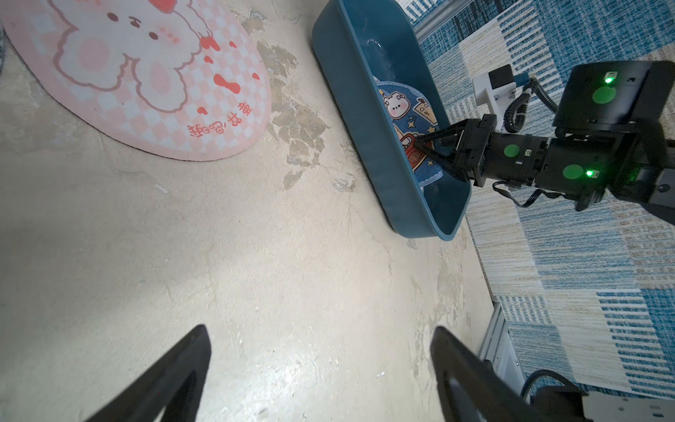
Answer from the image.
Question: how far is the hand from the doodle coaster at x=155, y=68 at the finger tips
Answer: About 21.5 cm straight-line.

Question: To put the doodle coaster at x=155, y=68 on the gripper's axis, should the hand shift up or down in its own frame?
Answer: You'd move up.

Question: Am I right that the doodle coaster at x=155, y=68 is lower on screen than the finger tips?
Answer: No.

